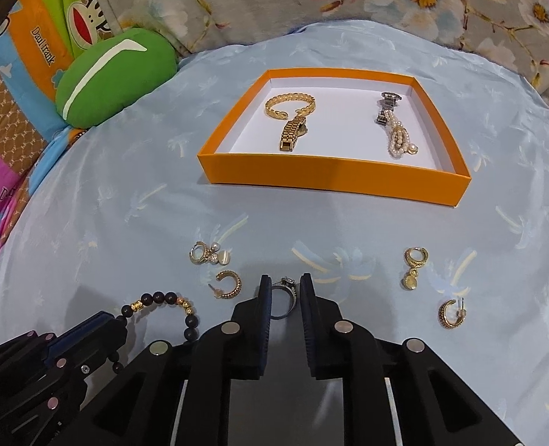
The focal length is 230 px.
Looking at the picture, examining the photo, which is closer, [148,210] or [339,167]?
[339,167]

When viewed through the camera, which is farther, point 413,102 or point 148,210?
point 413,102

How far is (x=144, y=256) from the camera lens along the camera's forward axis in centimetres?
16.5

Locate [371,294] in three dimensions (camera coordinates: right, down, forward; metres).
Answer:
(0.056, 0.041, 0.122)

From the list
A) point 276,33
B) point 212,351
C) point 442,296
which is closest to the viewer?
point 212,351

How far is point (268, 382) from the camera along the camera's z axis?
103mm

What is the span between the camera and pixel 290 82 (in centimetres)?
29.0

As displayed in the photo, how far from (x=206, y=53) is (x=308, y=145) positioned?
1.587 ft

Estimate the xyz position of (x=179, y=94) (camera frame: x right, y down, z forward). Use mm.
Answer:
(-178, -240, 364)

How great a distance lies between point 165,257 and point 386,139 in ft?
0.734

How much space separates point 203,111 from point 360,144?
0.730 feet

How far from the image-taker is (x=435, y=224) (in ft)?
0.458

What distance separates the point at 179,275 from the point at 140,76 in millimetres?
540

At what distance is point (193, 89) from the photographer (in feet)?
1.175

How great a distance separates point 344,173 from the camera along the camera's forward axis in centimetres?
15.3

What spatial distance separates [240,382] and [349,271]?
0.296ft

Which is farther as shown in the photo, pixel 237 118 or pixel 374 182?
pixel 237 118

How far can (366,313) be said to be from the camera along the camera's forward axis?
116 millimetres

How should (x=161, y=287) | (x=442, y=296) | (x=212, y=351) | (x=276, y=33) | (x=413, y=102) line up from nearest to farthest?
(x=212, y=351) < (x=442, y=296) < (x=161, y=287) < (x=413, y=102) < (x=276, y=33)

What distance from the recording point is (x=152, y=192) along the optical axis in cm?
20.9

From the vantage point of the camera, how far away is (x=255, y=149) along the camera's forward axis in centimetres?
21.7

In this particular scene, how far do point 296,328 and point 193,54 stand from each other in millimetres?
669

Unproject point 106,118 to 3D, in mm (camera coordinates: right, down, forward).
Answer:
(-415, -254, 422)
